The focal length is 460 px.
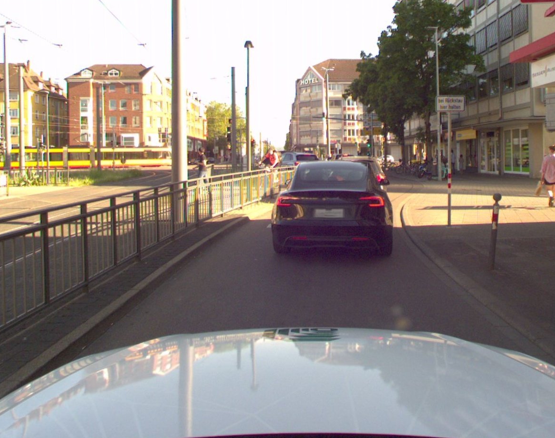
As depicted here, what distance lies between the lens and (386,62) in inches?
1084

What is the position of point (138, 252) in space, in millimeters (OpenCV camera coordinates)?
(-1830, 412, 6336)

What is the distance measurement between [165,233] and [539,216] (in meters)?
8.21

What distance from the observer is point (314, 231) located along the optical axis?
6.56m

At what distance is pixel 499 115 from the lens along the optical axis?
28.5 metres

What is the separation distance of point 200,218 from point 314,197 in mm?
3532

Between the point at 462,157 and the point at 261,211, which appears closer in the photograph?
the point at 261,211

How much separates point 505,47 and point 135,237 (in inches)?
1108

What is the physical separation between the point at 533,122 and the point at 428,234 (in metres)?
20.1

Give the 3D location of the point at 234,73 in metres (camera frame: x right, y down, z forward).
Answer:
(-2.44, -8.22, 25.50)

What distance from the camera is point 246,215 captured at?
1087 centimetres

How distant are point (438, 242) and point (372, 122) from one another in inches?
1640

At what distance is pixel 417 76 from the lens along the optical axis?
92.8 ft

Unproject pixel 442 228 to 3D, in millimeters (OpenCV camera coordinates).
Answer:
(3307, 155, 9190)

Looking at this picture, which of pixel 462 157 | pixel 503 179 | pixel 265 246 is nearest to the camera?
pixel 265 246

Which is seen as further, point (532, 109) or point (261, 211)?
point (532, 109)

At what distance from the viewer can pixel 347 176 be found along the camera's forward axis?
649 cm

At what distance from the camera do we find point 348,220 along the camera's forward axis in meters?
6.46

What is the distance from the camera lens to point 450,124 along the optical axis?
3731cm

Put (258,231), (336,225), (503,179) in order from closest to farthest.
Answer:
(336,225), (258,231), (503,179)

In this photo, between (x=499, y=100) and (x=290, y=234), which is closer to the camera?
(x=290, y=234)

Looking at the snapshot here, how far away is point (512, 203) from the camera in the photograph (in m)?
13.2

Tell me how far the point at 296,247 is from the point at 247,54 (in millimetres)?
7748
